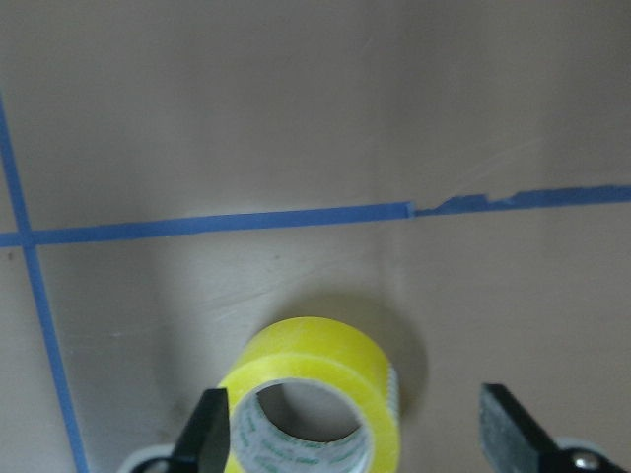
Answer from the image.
I want to know how far the spot at (x=154, y=322) is from the camera. Measure in cm.

Approx. 30.7 cm.

camera to the spot at (x=583, y=314) distance pls
Measure in cm.

Approx. 26.5 cm.

From where this photo was taken, how far away is the spot at (x=538, y=381)? Measure in cm.

Approx. 27.9 cm.

How far back from the lens is the spot at (x=16, y=120)? Measure in cm.

Approx. 28.7 cm.

Please compare the spot at (x=374, y=76) and the spot at (x=134, y=210) and say which is nearer to the camera.

The spot at (x=374, y=76).

Taking depth into account, what's the distance between the spot at (x=134, y=210) and the spot at (x=583, y=314)? Measure in cm.

Approx. 28.0 cm.

How far is the spot at (x=491, y=173) from me, looking through this camera? Measure in cm.

Approx. 25.4 cm.

